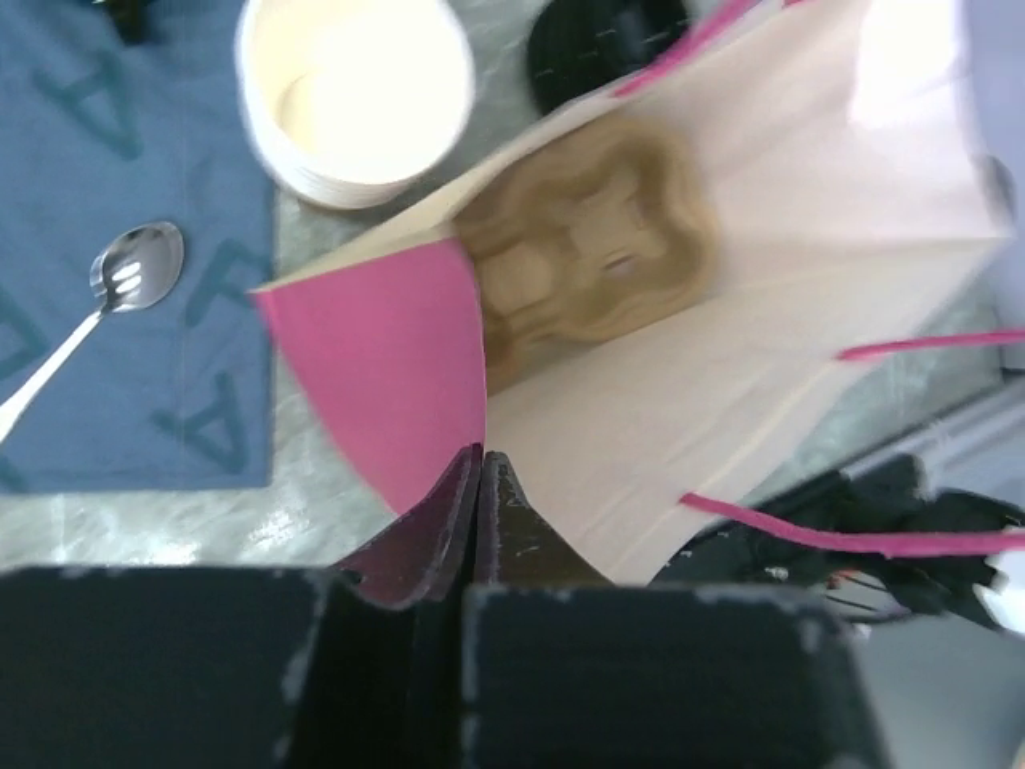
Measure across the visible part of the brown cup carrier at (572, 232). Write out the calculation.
Real span ~ 10.4 cm
Opposite edges: (538, 153), (618, 336)
Apparent span = sqrt((618 - 538)**2 + (336 - 153)**2) = 200 px
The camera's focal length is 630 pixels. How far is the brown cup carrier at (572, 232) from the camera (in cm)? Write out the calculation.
Distance from the camera = focal length * real span / apparent span = 630 * 10.4 / 200 = 32.8 cm
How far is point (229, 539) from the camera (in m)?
0.381
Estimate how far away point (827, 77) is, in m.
0.235
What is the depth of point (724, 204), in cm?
29.6
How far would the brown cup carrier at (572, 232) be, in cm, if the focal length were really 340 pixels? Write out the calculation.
Distance from the camera = focal length * real span / apparent span = 340 * 10.4 / 200 = 17.7 cm
